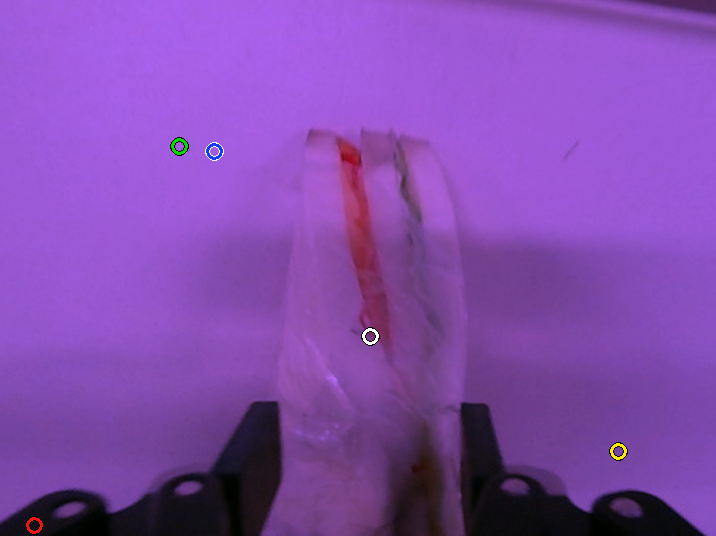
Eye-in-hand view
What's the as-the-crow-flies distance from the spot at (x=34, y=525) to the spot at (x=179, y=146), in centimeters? It's about 15.2cm.
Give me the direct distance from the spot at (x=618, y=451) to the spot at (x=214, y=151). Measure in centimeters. Best guess: 20.6cm.
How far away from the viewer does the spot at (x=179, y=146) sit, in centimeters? I'd estimate 23.4cm.
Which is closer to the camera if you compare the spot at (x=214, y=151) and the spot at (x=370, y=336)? It's the spot at (x=370, y=336).
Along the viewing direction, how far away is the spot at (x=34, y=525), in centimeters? 11.1cm from the camera.
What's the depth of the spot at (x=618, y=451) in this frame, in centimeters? 26.0cm.
